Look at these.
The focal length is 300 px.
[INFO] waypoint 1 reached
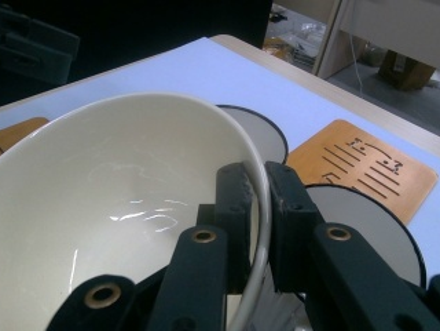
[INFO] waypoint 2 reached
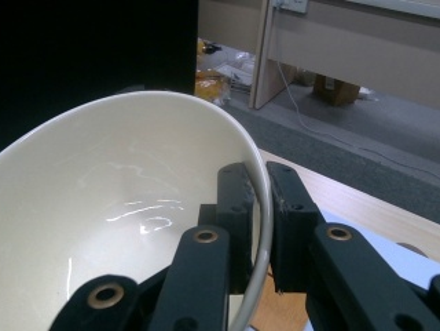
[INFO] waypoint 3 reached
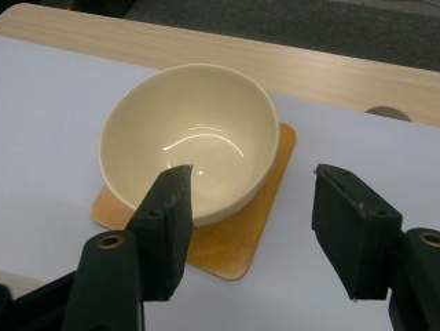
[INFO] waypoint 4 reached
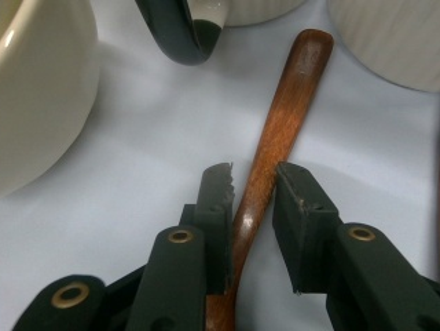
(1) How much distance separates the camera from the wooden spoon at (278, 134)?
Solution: Roughly 11.5 cm from the viewpoint.
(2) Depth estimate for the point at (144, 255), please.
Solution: About 11.1 cm from the camera.
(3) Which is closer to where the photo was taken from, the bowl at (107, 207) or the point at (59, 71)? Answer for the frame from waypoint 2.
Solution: The bowl at (107, 207) is the nearer one.
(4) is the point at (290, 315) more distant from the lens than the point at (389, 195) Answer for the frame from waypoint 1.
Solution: No.
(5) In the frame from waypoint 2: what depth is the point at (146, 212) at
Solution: Roughly 15.2 cm from the viewpoint.
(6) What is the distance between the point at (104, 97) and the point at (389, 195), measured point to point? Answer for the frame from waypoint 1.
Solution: I'd say 37.2 cm.
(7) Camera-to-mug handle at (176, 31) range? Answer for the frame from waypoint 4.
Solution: Close to 8.0 cm.
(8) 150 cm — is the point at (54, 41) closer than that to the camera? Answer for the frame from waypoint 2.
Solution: Yes.
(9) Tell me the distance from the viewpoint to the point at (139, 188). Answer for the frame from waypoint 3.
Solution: 21.8 cm, roughly.
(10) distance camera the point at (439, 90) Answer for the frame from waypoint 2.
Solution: Its depth is about 129.2 cm.
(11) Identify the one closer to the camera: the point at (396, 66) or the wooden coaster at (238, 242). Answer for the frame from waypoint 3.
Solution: Should be the wooden coaster at (238, 242).
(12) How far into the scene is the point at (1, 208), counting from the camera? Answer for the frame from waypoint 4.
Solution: It's about 12.1 cm away.
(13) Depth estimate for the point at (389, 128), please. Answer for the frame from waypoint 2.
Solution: It's 178.5 cm away.
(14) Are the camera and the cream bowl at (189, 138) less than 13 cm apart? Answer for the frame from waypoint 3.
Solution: No.
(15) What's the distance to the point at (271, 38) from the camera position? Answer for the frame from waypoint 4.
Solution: Roughly 13.0 cm.
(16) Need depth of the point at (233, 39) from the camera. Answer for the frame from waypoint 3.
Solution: 36.7 cm, roughly.
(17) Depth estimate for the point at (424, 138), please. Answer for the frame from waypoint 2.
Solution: It's about 173.0 cm away.
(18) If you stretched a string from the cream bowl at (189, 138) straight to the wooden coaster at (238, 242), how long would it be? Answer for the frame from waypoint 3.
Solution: I'd say 9.4 cm.
